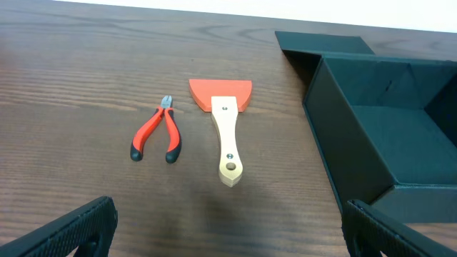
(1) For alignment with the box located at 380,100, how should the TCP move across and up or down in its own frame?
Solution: right: 21.9 centimeters and down: 3.8 centimeters
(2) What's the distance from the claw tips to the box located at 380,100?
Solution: 33.4 centimeters
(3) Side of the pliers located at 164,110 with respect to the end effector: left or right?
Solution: left
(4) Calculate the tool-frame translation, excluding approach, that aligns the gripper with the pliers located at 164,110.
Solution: left: 8.6 centimeters and down: 3.8 centimeters
